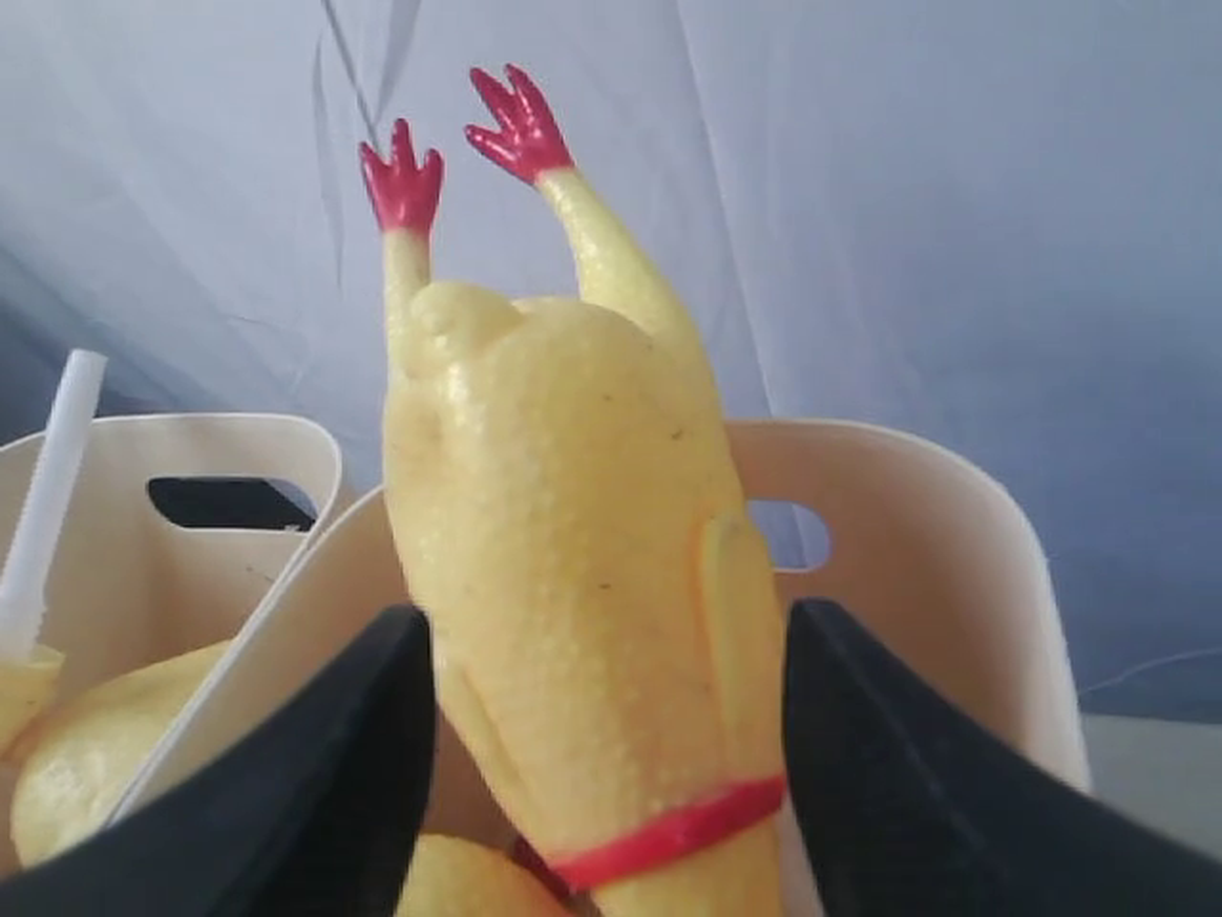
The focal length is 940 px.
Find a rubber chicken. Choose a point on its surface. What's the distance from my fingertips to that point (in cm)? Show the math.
Where the fingertips would meet: at (603, 668), depth ≈ 12.0 cm
Rubber chicken: at (583, 553), depth ≈ 18.5 cm
Forward = object depth - fingertip depth = 18.5 - 12.0 = 6.5 cm
Right of the fingertips ≈ -0.4 cm
Down from the fingertips ≈ -0.6 cm
Straight-line distance = sqrt(forward^2 + right^2 + down^2) = sqrt(6.5^2 + (-0.4)^2 + (-0.6)^2) = 6.5 cm
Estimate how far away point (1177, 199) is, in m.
0.318
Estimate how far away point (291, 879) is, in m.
0.070
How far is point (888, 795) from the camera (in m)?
0.083
